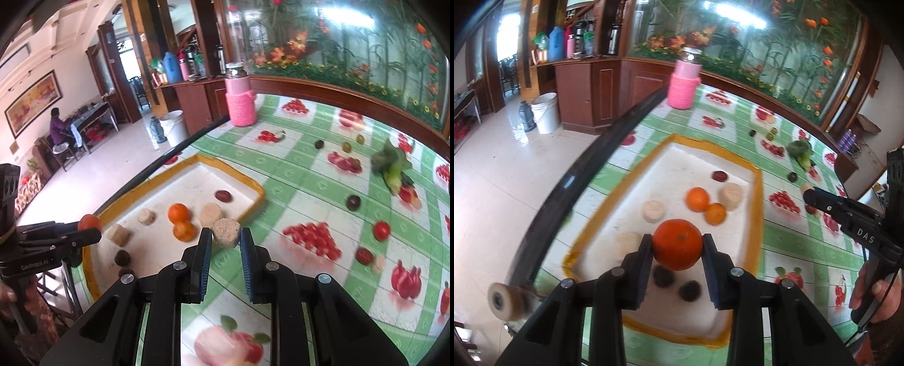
pixel (131, 152) vs the beige slice @ (225, 233) depth delta (inches) = 81.6
pixel (149, 211) distance from lens (inches) = 11.1
the tablecloth @ (295, 197) range from camera (inches) = 10.7
larger camera distance pixel (180, 286) or pixel (208, 43) = pixel (208, 43)
point-to-point distance the tablecloth @ (295, 197)–the beige slice @ (225, 233) (inches) = 7.6
camera-to-pixel (133, 194) distance (inches) = 11.8
camera-to-pixel (196, 108) distance (inches) = 59.8
depth of pixel (149, 177) (inches) = 14.9
